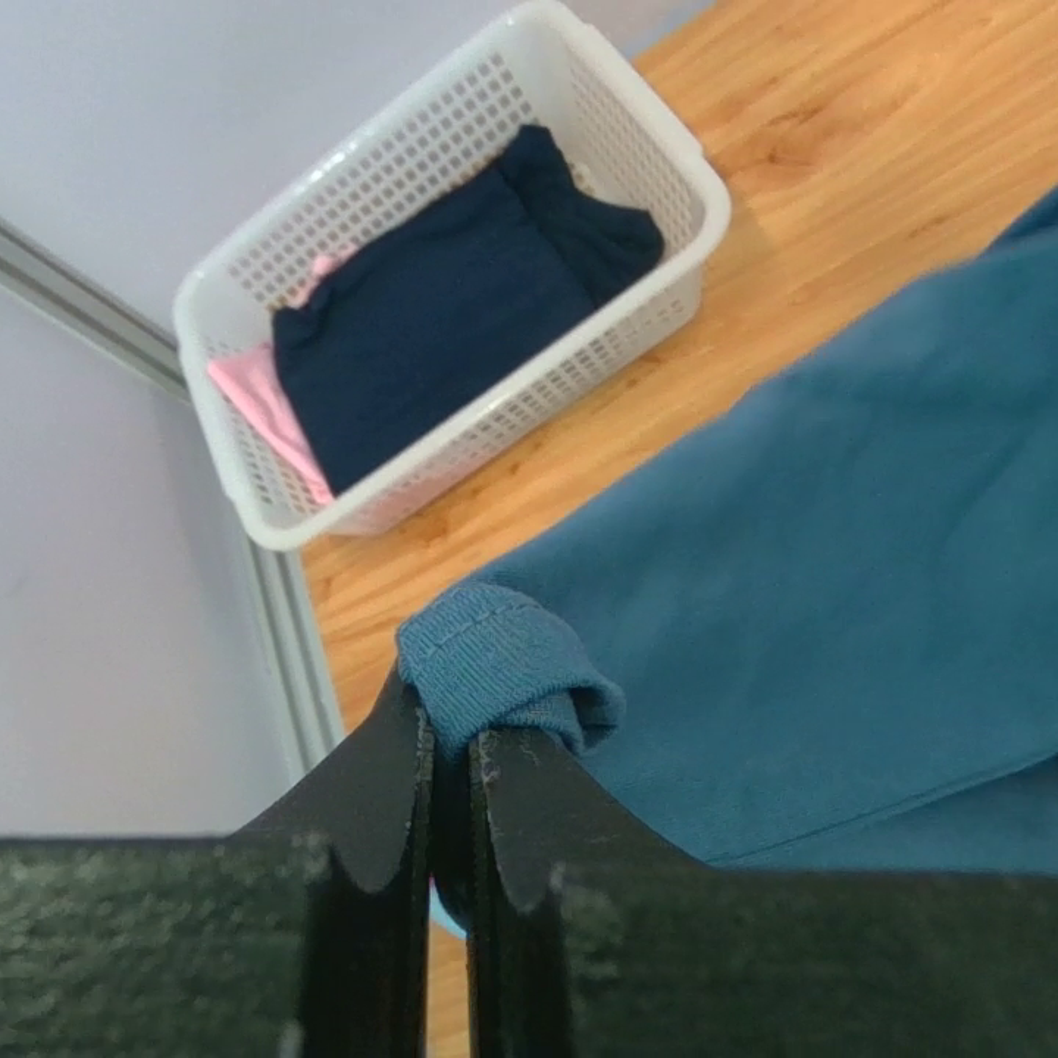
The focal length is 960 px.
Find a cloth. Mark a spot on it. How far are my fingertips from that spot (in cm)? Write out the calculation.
Where the fingertips would meet: pixel (455, 660), depth ~ 14.9 cm
Cloth: pixel (469, 288), depth ~ 66.5 cm
Ahead = object depth - fingertip depth = 66.5 - 14.9 = 51.6 cm
Right of the fingertips ~ 0.7 cm
Down from the fingertips ~ -19.3 cm
Straight-line distance = sqrt(ahead**2 + right**2 + down**2) = sqrt(51.6**2 + 0.7**2 + (-19.3)**2) = 55.1 cm
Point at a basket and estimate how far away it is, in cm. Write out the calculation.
Position in the image: (535, 71)
Edge pixels: (213, 458), (669, 111)
Size in the image = sqrt((669 - 213)**2 + (458 - 111)**2) = 573 px
Real size ~ 35.6 cm
Distance = focal length * real size / size in the image = 960 * 35.6 / 573 = 59.6 cm
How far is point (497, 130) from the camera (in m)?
0.685
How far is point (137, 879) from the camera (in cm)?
3.3
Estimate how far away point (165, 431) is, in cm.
79.2
